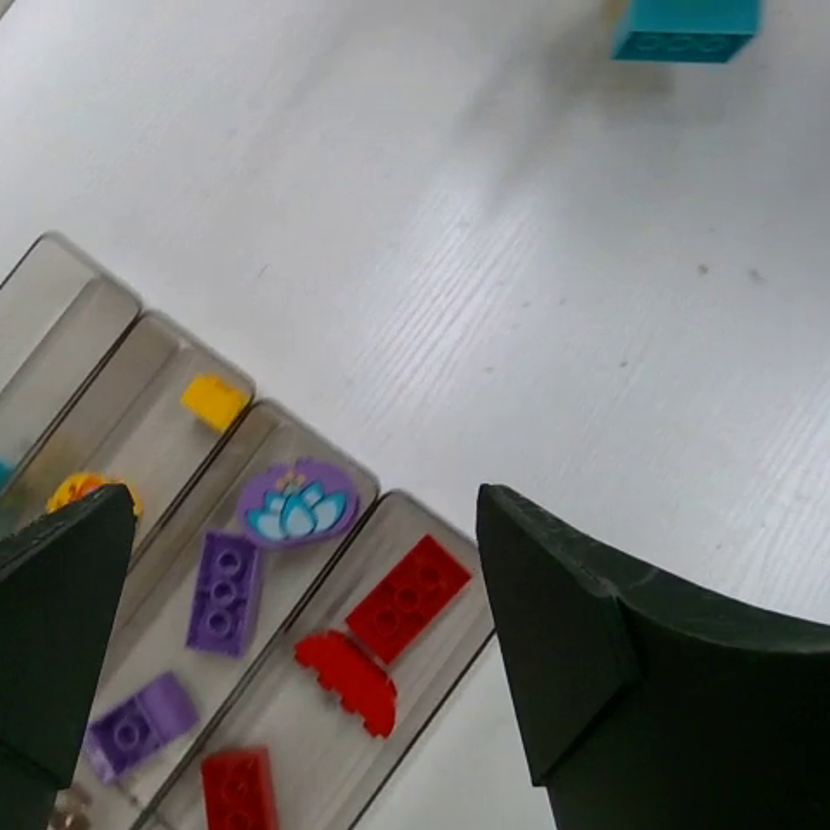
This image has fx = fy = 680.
> If the teal lego located at (657, 30) is handed over to where the red lego located at (427, 579) sits, which way does it travel in the image, left or right?
A: left B: right
A: left
> If a tool sweeps the red lego located at (427, 579) leftward in the camera image, does the red lego located at (427, 579) get closer to the teal lego located at (657, 30)?
A: no B: yes
A: no
> Starting a slow upward pan at the bottom of the picture, which would a viewer see before the other: the red lego located at (427, 579) or the teal lego located at (657, 30)?
A: the teal lego B: the red lego
B: the red lego
